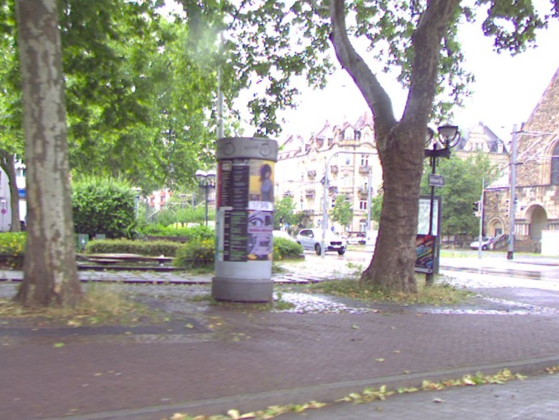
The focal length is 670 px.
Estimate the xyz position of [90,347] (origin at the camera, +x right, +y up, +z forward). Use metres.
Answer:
(-2.05, -1.44, 7.05)

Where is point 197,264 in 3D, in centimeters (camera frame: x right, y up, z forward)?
(-214, -135, 1736)

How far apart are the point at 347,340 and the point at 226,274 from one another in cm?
367

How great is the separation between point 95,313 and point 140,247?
14.7 m

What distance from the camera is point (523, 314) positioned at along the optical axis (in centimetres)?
1212

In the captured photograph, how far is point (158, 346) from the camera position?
24.1 ft

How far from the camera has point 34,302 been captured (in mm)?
9149

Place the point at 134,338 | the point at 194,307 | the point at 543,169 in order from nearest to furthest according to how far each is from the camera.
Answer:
the point at 134,338 → the point at 194,307 → the point at 543,169

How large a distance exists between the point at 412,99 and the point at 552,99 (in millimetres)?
70233

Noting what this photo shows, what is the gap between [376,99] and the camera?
14.8 meters

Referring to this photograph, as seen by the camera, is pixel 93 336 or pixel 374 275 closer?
pixel 93 336

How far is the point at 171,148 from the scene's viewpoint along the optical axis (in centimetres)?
5333

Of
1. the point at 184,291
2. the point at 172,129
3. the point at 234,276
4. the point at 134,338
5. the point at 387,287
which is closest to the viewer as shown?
the point at 134,338

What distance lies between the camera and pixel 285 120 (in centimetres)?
2163

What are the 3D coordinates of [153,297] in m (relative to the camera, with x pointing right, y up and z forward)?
(-2.27, -1.51, 11.86)

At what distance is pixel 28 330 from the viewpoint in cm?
787

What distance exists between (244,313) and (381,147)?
18.5 ft

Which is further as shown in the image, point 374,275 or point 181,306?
point 374,275

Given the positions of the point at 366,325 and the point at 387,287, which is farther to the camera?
the point at 387,287

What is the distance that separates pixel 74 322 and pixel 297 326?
9.90 ft

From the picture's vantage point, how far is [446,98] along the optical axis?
940 inches

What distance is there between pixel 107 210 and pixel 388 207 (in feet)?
55.3

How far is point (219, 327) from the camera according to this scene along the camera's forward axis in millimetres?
8751
